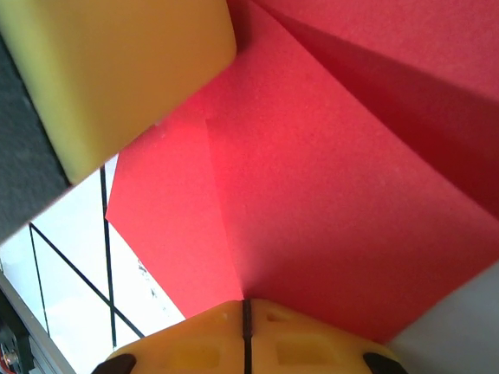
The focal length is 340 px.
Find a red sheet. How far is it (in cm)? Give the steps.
Pixel: (290, 188)
Opposite edges: (160, 125), (491, 263)
Span in the image = √((491 - 160)² + (263 - 125)²) = 359 px
Physical span ≈ 8.3 cm
Depth = focal length × physical span / span in the image = 340 × 8.3 / 359 = 7.9 cm
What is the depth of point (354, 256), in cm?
6.9
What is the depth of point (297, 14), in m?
0.06
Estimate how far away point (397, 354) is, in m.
0.07
